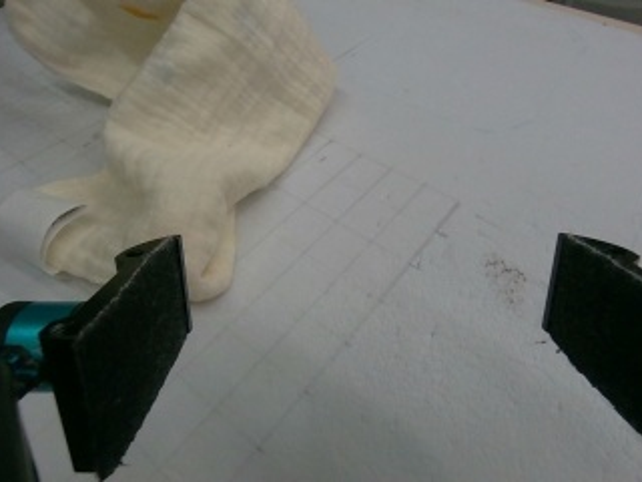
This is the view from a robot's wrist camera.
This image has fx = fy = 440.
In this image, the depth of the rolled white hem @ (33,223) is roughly 18.0 centimetres.
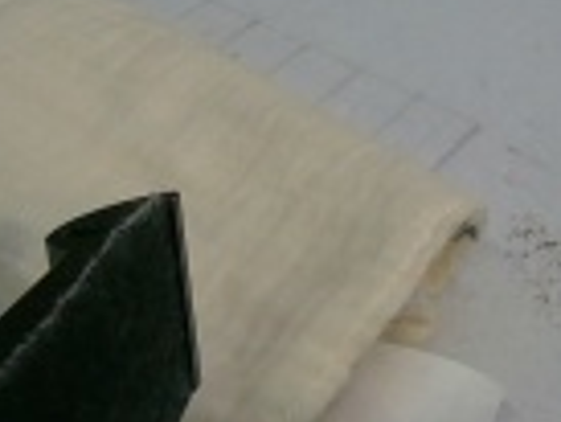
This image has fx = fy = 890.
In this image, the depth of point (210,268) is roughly 18.7 centimetres.
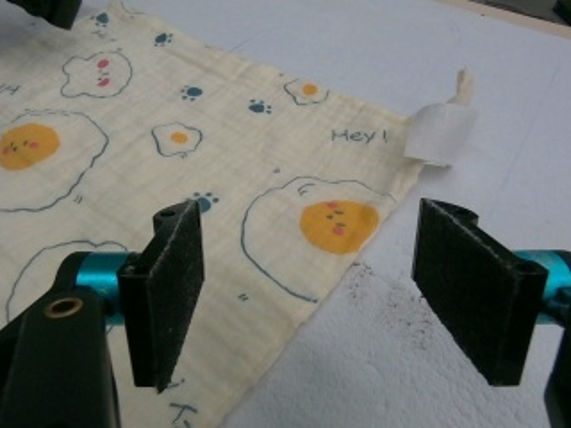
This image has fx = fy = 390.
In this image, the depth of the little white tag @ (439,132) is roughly 21.8 centimetres.
